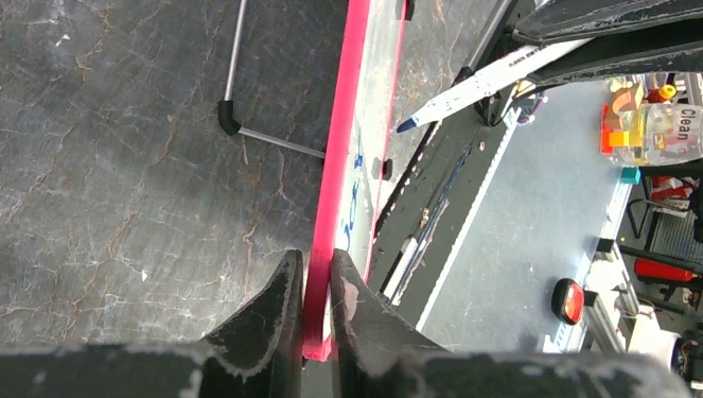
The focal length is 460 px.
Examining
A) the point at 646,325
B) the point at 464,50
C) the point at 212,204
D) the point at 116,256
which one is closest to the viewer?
the point at 116,256

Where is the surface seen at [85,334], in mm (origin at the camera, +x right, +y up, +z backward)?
(-163, -83, -268)

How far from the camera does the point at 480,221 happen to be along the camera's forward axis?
58.1 cm

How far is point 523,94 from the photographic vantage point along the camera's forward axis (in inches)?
24.82

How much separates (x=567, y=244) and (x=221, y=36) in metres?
0.670

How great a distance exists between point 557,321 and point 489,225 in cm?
28.4

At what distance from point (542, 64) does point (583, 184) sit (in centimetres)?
73.3

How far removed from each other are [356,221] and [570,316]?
0.674 m

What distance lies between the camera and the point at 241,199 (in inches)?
13.37

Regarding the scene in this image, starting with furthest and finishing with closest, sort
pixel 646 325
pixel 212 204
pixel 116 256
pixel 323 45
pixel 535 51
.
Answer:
pixel 646 325 > pixel 323 45 > pixel 212 204 > pixel 116 256 > pixel 535 51

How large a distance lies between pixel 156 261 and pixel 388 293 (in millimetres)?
243

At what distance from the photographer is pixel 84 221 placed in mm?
264

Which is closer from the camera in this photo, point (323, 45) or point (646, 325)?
point (323, 45)

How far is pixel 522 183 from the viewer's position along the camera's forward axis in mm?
656

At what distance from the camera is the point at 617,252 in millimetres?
882

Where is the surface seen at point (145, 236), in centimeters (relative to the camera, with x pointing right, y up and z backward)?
(-13.5, -2.4, -29.1)

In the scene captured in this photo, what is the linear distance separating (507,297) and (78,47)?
581mm

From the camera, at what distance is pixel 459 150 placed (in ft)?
1.771

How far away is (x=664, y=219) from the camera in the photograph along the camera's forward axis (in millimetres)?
4361

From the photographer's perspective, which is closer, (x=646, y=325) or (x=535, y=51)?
(x=535, y=51)

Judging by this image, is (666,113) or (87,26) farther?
(666,113)

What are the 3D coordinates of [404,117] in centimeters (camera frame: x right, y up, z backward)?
(5.3, 8.3, -47.0)

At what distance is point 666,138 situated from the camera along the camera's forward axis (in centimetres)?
86.1
